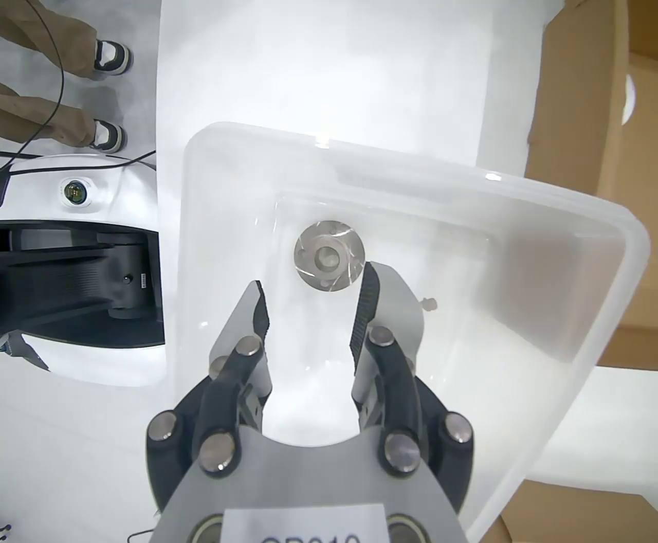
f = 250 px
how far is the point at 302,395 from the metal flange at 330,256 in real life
14.3 centimetres

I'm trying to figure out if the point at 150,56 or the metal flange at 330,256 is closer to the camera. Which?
the metal flange at 330,256

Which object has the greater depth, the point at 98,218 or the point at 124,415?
the point at 124,415

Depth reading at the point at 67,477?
116.8 centimetres

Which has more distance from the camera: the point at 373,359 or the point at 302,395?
the point at 302,395

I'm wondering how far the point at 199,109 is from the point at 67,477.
198.0 centimetres

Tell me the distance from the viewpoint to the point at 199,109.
19.8 centimetres

